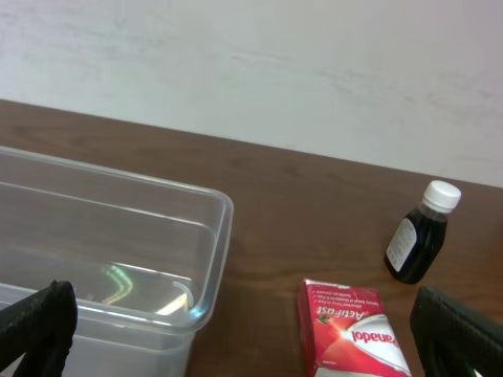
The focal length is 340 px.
the red ActiFast box located at (349, 344) height off gripper centerline, wrist view = 13.6 centimeters down
the white cap located at (442, 194) separation from fingertips = 30.3 centimeters
forward reach from the fingertips to the red ActiFast box located at (349, 344) = 10.6 centimeters
L/R offset from the jaws to the red ActiFast box located at (349, 344) = 7.7 centimeters right
